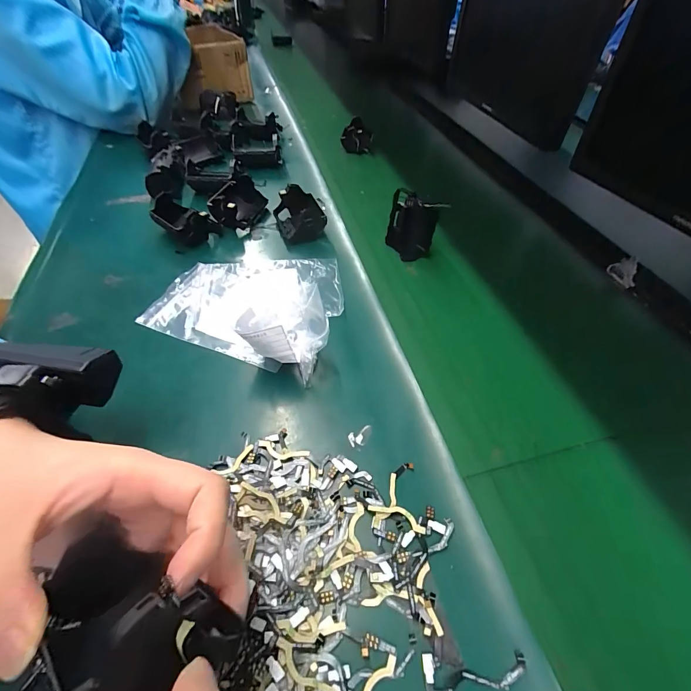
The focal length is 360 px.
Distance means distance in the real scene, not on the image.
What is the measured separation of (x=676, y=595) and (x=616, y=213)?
86.6cm

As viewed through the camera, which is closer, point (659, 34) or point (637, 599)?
point (637, 599)

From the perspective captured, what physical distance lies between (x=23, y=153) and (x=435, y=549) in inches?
37.80

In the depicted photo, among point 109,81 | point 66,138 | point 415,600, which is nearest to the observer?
point 415,600

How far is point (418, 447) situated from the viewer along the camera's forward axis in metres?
0.257

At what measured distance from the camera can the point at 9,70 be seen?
0.579 m

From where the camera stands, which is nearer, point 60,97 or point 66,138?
point 60,97

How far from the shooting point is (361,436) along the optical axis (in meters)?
0.267

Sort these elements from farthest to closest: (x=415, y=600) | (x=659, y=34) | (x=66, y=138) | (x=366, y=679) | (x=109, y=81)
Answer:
(x=66, y=138)
(x=109, y=81)
(x=659, y=34)
(x=415, y=600)
(x=366, y=679)

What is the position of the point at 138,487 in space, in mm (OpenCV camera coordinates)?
(-89, 61, 153)

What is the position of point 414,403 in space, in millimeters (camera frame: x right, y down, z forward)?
(53, 45, 276)

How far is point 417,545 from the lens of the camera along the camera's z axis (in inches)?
8.60

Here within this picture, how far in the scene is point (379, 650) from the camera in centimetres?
18.7

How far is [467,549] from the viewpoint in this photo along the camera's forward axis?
0.718 feet

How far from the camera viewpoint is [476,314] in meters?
0.361

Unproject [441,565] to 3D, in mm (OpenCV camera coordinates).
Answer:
(57, 131, 213)

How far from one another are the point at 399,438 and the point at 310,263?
0.227 meters

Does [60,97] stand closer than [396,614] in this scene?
No

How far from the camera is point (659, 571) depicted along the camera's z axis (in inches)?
9.33

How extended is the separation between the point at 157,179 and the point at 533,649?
0.605m

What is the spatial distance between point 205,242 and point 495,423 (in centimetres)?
37.7

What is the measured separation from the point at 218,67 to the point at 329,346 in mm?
757

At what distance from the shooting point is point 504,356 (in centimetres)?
33.1
